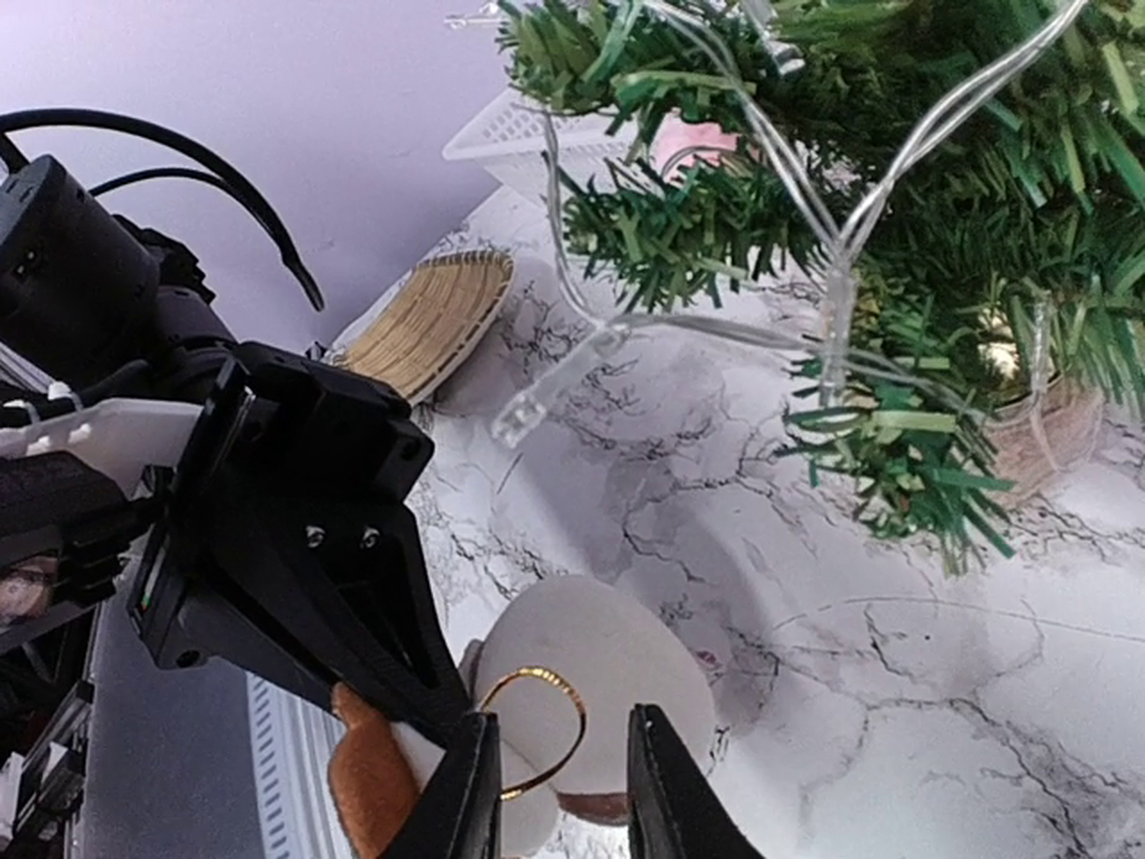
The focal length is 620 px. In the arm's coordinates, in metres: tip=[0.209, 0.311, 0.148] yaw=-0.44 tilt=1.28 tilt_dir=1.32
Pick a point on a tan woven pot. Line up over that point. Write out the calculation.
Tan woven pot: pixel (1070, 416)
Spot straight below the gripper: (774, 807)
Error right in the image ≈ 0.130 m
Error up in the image ≈ 0.069 m
Image right, in the arm's axes = (cos(yaw), sin(yaw)) = (cos(-0.44), sin(-0.44)) = (0.905, -0.426)
Image up, in the arm's axes = (-sin(yaw), cos(yaw)) = (0.426, 0.905)
Move = error right × image right + error up × image up = 0.130 × (0.905, -0.426) + 0.069 × (0.426, 0.905) = (0.147, 0.007) m
Goal = tip + move = (0.209, 0.311) + (0.147, 0.007) = (0.356, 0.318) m
Length of the move = √(0.147² + 0.007²) = 0.147 m
Already lined up (within 0.02 m)? 0.147 ≥ 0.02, so no
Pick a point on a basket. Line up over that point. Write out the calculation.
Basket: pixel (503, 153)
Spot straight below the gripper: (774, 807)
Error right in the image ≈ -0.065 m
Error up in the image ≈ 0.419 m
Image right, in the arm's axes = (cos(yaw), sin(yaw)) = (cos(-0.44), sin(-0.44)) = (0.905, -0.426)
Image up, in the arm's axes = (-sin(yaw), cos(yaw)) = (0.426, 0.905)
Move = error right × image right + error up × image up = -0.065 × (0.905, -0.426) + 0.419 × (0.426, 0.905) = (0.120, 0.407) m
Goal = tip + move = (0.209, 0.311) + (0.120, 0.407) = (0.329, 0.718) m
Length of the move = √(0.120² + 0.407²) = 0.424 m
Already lined up (within 0.02 m)? 0.424 ≥ 0.02, so no
